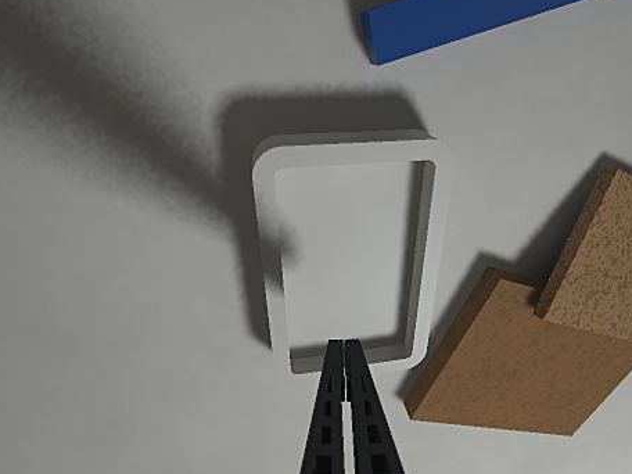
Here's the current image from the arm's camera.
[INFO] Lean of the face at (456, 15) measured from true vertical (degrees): 90 degrees
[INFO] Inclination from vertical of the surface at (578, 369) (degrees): 90 degrees
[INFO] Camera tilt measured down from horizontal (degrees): 62 degrees
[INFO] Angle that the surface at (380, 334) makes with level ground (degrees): 0 degrees
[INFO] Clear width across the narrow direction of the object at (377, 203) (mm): 58 mm
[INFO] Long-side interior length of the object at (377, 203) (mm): 96 mm
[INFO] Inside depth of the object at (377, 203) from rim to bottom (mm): 10 mm
